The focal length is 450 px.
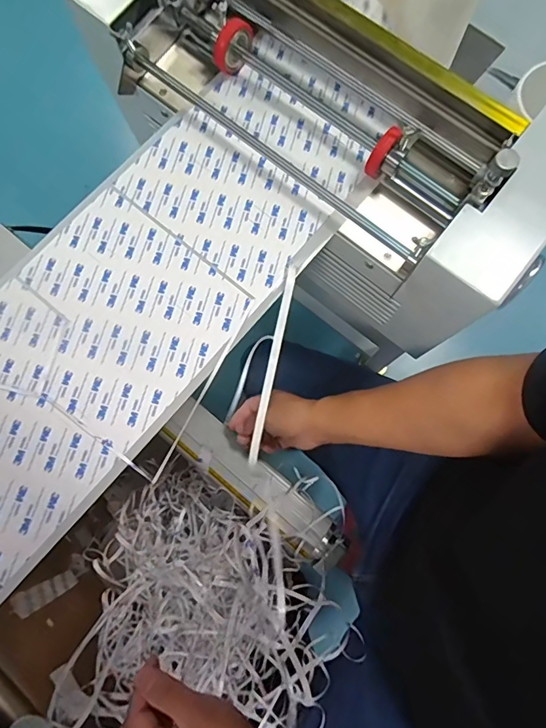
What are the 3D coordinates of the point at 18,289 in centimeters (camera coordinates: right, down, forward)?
(-23.8, -7.0, 42.4)

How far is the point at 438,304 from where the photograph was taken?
1.420ft

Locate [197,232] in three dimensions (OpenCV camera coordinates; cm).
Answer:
(-7.4, -12.8, 44.2)

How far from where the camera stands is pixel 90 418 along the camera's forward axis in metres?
0.394

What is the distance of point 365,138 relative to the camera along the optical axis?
442mm

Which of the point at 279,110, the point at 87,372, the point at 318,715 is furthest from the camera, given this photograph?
the point at 318,715

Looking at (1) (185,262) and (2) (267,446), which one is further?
(2) (267,446)

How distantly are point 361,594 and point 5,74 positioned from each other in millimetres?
1739

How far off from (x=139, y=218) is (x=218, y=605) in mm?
497

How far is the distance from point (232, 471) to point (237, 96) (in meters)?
0.455

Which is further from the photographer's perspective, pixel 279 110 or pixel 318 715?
pixel 318 715

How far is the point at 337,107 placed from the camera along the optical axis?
477 millimetres

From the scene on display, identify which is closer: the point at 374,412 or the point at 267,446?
the point at 374,412

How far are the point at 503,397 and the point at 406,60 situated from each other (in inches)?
12.61

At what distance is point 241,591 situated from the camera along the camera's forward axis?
56.6cm

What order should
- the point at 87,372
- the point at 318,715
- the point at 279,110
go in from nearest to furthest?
the point at 87,372 < the point at 279,110 < the point at 318,715

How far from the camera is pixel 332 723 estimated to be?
539 millimetres

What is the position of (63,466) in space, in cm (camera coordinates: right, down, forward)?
(-17.7, 8.7, 38.3)

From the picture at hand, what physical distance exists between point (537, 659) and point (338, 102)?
523 millimetres

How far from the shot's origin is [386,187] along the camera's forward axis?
468 mm

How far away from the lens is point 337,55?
17.63 inches

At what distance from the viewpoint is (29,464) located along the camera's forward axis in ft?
1.259

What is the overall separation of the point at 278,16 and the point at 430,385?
402 millimetres
